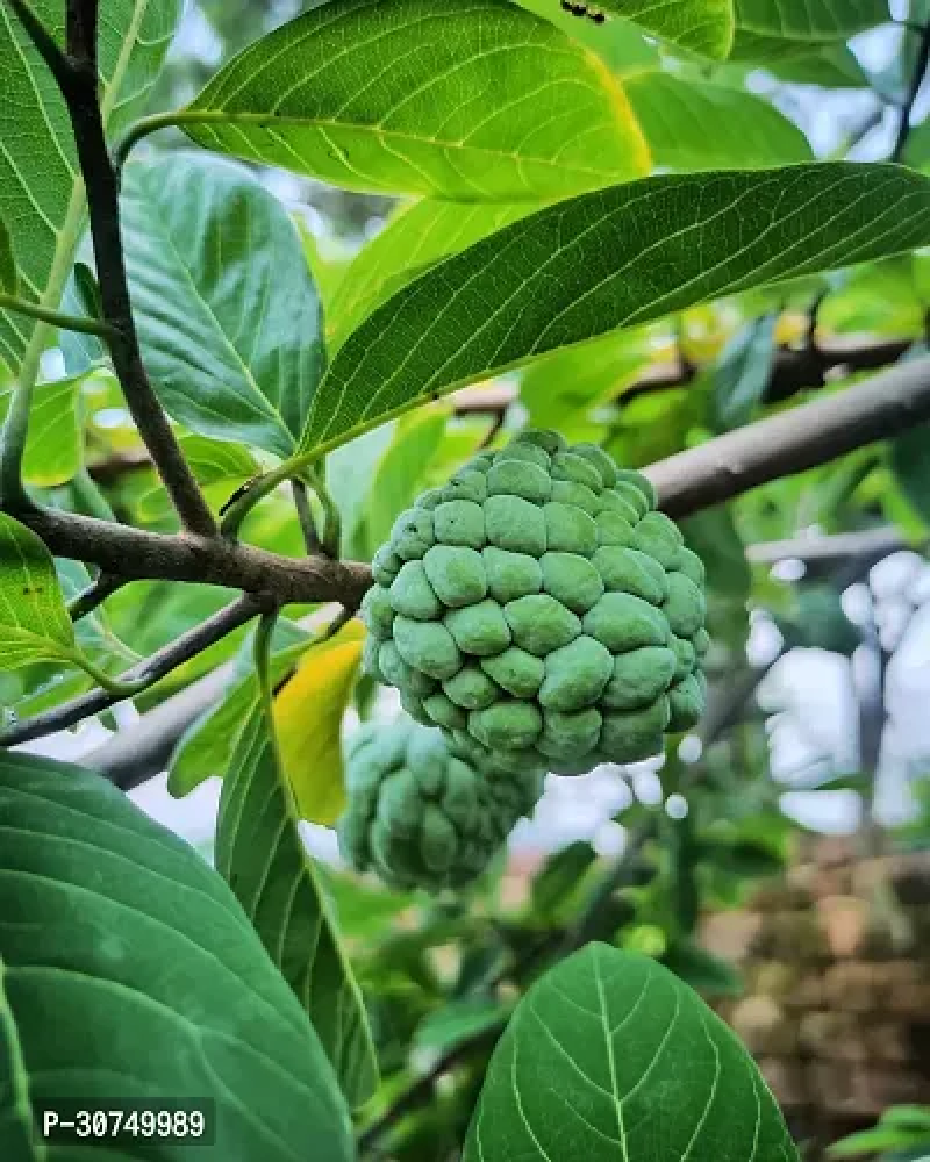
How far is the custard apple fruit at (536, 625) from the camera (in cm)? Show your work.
Endpoints: (362, 603), (706, 603)
Real size: about 6.4 cm
Size in the image = 706 - 362 = 344 px
Focal length: about 910 px
Depth = focal length * real size / size in the image = 910 * 6.4 / 344 = 16.9 cm
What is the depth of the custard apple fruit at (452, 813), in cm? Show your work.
Endpoints: (351, 741), (528, 817)
Real size: about 6.4 cm
Size in the image = sqrt((528 - 351)^2 + (817 - 741)^2) = 193 px
Depth = focal length * real size / size in the image = 910 * 6.4 / 193 = 30.2 cm
